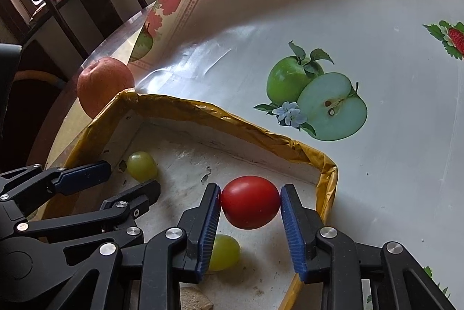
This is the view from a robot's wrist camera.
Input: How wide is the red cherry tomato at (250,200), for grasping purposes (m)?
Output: I'd say 0.031m.
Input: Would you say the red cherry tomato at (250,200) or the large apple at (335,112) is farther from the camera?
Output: The large apple is further away.
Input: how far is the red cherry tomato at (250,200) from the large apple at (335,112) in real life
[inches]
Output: It comes to 4.1in.
